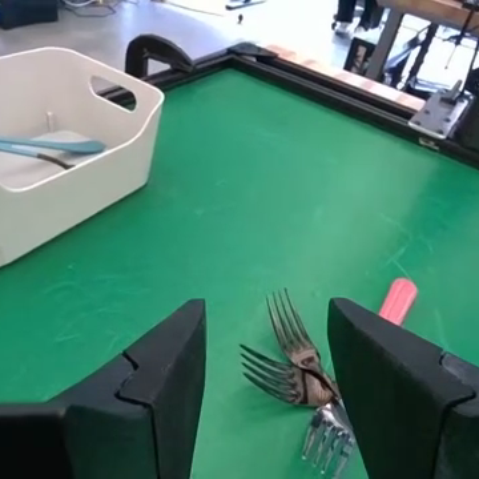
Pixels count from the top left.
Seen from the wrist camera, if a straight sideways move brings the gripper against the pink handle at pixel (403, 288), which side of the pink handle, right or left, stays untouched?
right

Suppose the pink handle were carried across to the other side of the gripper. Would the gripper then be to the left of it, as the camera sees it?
no

